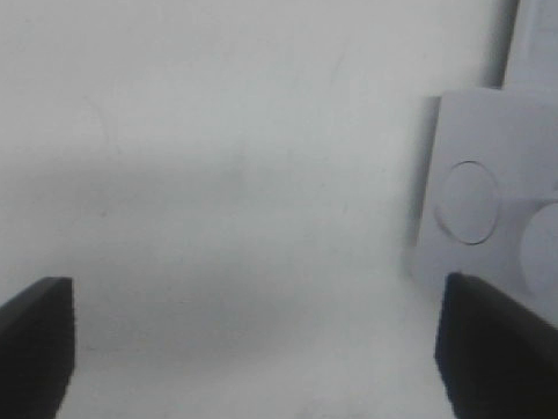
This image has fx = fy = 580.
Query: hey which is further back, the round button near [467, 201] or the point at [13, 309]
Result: The round button near [467, 201].
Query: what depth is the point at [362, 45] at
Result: About 26.1 centimetres.
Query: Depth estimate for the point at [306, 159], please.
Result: About 26.7 centimetres.
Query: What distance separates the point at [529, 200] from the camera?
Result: About 22.8 centimetres.
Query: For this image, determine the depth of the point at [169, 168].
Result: About 24.2 centimetres.
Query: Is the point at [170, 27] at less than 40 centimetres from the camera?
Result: Yes.
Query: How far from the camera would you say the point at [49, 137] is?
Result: About 21.9 centimetres.
